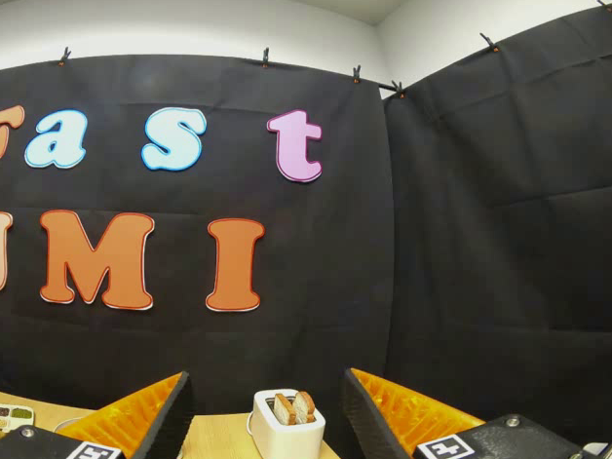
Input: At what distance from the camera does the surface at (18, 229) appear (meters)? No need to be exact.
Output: 0.64 meters, roughly.
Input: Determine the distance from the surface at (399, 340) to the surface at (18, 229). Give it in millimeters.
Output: About 1285 millimeters, straight-line.
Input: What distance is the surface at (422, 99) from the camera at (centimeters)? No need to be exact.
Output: Maybe 108 centimeters.
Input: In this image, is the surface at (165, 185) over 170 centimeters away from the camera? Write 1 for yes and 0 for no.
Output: 0
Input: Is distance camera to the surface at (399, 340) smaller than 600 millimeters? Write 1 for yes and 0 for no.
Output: 0
